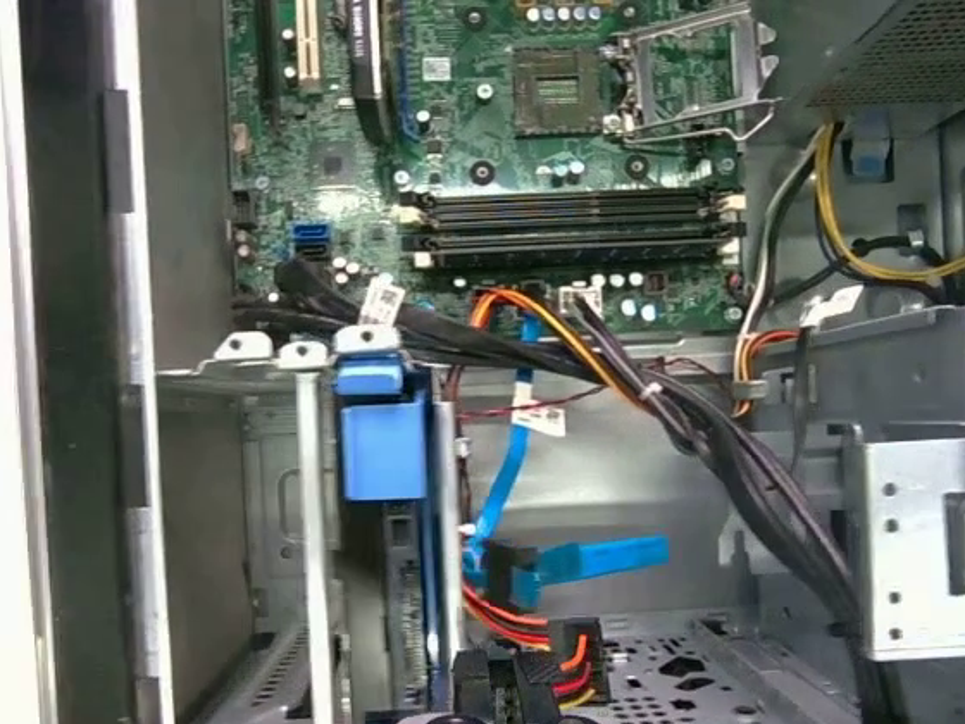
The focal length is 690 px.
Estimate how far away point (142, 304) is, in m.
0.176
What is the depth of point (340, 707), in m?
0.193
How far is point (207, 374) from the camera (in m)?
0.195
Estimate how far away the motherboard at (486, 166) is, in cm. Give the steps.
Actual span ≈ 24.5 cm
Opposite edges: (231, 166), (741, 166)
Apparent span = 741 − 231 = 510 px
Depth = focal length × actual span ÷ apparent span = 690 × 24.5 ÷ 510 = 33.1 cm
